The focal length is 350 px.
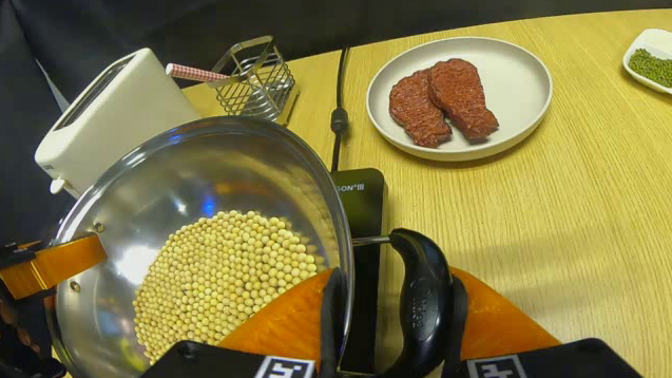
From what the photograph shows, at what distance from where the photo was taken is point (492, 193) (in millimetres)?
284

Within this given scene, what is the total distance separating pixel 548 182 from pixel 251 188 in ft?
0.83

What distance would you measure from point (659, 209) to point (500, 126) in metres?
0.19

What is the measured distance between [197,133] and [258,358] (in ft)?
0.72

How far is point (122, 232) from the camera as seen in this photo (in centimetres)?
26.0

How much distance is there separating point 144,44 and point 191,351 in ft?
2.44

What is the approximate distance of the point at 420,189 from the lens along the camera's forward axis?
1.048ft

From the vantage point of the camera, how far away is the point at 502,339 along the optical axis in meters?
0.09

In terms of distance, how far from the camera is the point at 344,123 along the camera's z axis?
0.38 meters

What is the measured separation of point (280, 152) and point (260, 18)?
0.45 meters

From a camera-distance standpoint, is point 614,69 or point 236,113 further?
point 236,113

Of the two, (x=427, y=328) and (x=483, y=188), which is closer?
(x=427, y=328)

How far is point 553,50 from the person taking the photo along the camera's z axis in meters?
0.36

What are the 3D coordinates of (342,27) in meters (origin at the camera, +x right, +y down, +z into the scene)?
(0.004, -0.309, 0.518)

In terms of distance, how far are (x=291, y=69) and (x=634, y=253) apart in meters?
0.56

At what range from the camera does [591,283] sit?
0.20 meters

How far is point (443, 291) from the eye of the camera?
115 millimetres

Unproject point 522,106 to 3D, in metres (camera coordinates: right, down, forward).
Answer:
(0.201, -0.096, 0.315)

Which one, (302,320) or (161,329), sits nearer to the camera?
(302,320)

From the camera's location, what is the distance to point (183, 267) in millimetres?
239

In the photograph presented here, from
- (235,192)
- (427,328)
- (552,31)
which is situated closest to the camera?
(427,328)

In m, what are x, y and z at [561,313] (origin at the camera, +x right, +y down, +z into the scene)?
(0.157, 0.115, 0.195)

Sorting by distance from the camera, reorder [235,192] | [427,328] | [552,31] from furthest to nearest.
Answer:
[552,31] > [235,192] > [427,328]
